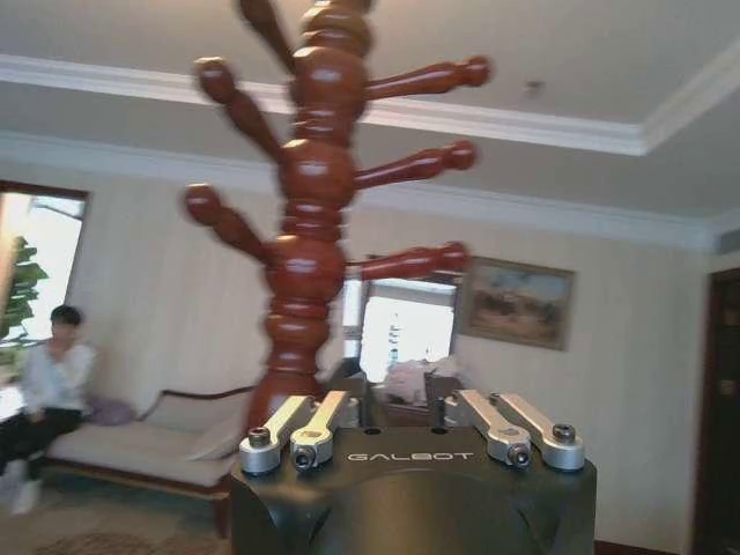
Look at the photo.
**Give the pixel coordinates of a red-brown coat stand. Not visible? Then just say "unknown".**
(310, 221)

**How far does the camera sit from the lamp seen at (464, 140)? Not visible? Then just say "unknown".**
unknown

